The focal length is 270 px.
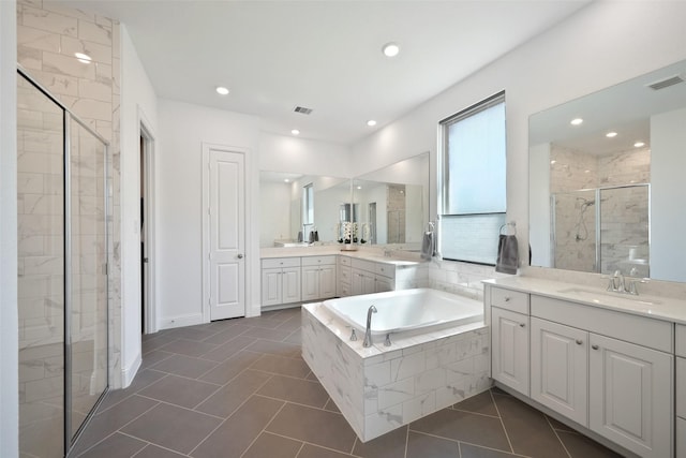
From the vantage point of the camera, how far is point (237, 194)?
3.77 metres

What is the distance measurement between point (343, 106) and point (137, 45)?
2161 mm

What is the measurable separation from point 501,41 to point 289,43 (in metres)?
1.80

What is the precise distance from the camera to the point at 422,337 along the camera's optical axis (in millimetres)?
1938

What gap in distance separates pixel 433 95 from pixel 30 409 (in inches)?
162

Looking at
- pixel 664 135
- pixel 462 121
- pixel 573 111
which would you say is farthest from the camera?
pixel 462 121

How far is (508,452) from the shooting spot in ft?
5.03

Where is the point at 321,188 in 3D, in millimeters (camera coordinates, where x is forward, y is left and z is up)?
(4883, 396, 734)

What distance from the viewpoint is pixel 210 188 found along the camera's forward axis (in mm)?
3611

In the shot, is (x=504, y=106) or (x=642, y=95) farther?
(x=504, y=106)

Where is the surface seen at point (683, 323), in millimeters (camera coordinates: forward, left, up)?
(1239, -1556, -431)

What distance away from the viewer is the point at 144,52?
8.13ft

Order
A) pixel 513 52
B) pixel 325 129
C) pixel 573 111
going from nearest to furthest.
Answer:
pixel 573 111 < pixel 513 52 < pixel 325 129

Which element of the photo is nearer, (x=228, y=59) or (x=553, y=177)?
(x=553, y=177)

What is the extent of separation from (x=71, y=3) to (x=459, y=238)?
12.7 ft

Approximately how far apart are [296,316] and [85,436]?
2376 mm

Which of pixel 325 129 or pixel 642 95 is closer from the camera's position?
pixel 642 95

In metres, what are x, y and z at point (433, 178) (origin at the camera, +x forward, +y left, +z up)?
(3.32, -1.11, 0.62)

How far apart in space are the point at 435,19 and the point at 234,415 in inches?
126

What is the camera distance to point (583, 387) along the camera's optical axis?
1600mm

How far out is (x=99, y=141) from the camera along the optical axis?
2.03m

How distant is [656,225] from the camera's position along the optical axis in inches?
65.3

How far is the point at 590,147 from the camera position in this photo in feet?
6.48
